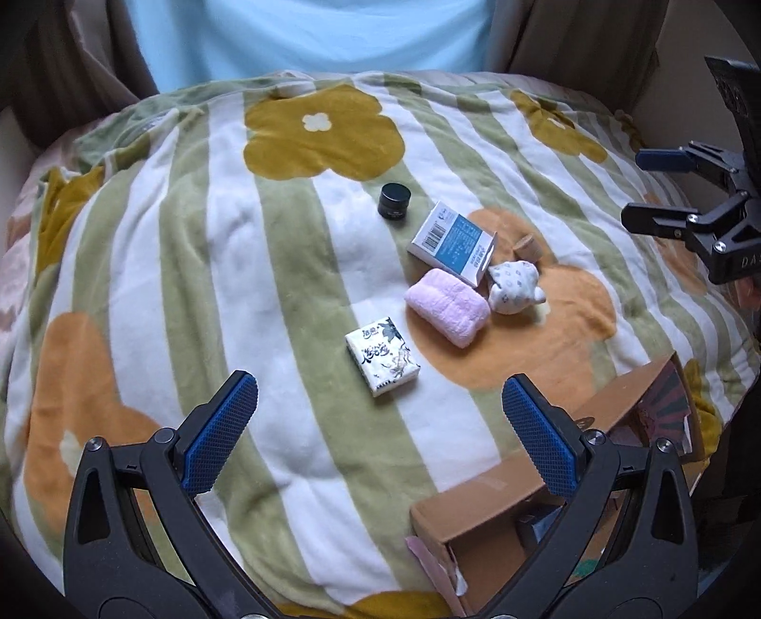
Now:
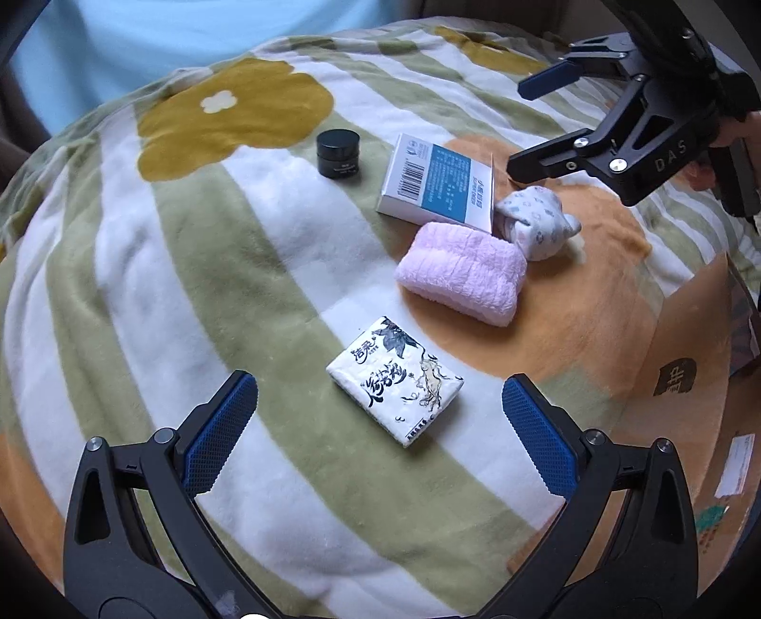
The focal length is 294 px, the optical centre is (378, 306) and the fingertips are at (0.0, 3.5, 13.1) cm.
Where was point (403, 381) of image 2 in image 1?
[385, 356]
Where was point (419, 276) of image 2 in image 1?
[417, 300]
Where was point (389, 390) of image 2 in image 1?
[376, 358]
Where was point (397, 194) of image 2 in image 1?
[421, 245]
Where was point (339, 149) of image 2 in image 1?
[394, 201]
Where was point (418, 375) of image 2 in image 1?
[395, 355]
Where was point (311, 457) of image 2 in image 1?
[316, 385]
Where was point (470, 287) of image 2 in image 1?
[444, 315]
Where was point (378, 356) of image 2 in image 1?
[377, 338]
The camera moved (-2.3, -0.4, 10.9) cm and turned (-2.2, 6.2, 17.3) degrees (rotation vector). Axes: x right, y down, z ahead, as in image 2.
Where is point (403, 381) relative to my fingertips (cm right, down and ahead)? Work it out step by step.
In image 1: (385, 356)
Lens distortion: small
Without the rotation = (385, 356) rotated by (2.2, -6.2, -17.3) degrees = (366, 345)
Parallax in x = 366 - 403 = -37 px
Pixels from centre = 366 - 378 = -12 px
Depth = (focal length * move right - pixels from centre * move ahead) / parallax = (294 * (-2.3) - (-12) * 10.9) / (-37) = (-676.2 - (-130.8)) / (-37) = -545.4 / (-37) = 14.7 cm
Right of the camera ≈ 1.3 cm
Down from the camera ≈ 3.9 cm
Offset = (right, down, depth) - fingertips = (1.3, 3.9, 14.7) - (0.0, 3.5, 13.1) = (1.3, 0.4, 1.6) cm
Would closing now pinch that exact spot? maybe
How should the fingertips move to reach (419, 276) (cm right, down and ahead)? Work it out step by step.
In image 1: (417, 300)
Lens distortion: small
Without the rotation = (417, 300) rotated by (2.2, -6.2, -17.3) degrees = (380, 282)
Parallax in x = 380 - 419 = -39 px
Pixels from centre = 380 - 378 = 2 px
Depth = (focal length * move right - pixels from centre * move ahead) / parallax = (294 * (-2.3) - 2 * 10.9) / (-39) = (-676.2 - 21.8) / (-39) = -698 / (-39) = 17.9 cm
Right of the camera = (x - centre x) * depth / focal length = (419 - 378) * 17.9 / 294 = 2.5 cm
Down from the camera = (y - centre y) * depth / focal length = (276 - 306) * 17.9 / 294 = -1.8 cm
Offset = (right, down, depth) - fingertips = (2.5, -1.8, 17.9) - (0.0, 3.5, 13.1) = (2.5, -5.3, 4.8) cm
Would closing now pinch that exact spot? no
